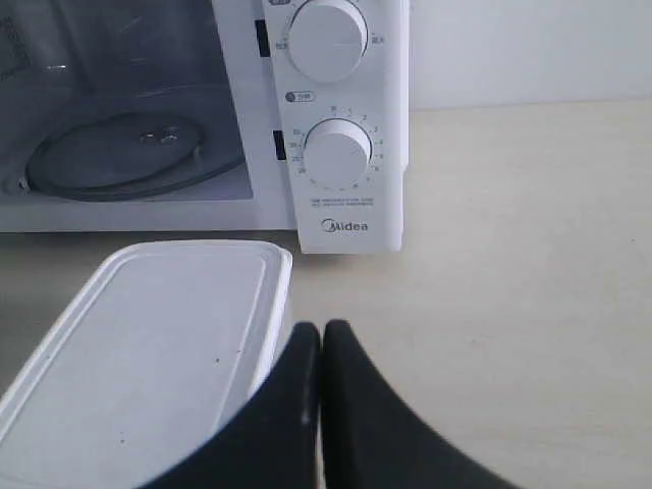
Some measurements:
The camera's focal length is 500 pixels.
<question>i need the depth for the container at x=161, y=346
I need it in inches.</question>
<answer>About 10.9 inches from the camera.</answer>
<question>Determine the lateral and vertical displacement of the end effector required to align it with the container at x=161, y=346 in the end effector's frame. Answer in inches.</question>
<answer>It's 3.4 inches to the left and 3.5 inches down in the gripper's frame.</answer>
